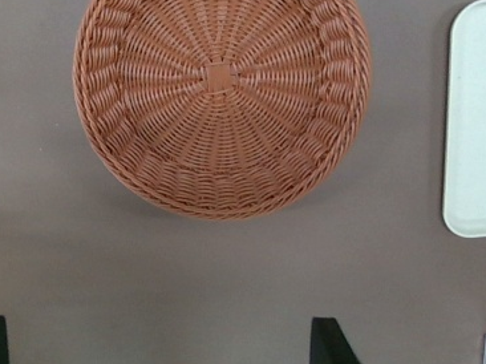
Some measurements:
is it lined up with the round reddish-brown wicker basket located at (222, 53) within 4 centimetres or not
Write 1 for yes and 0 for no. 0
how far ahead along the gripper direction is the round reddish-brown wicker basket
Give it in cm. Digits only. 40.3
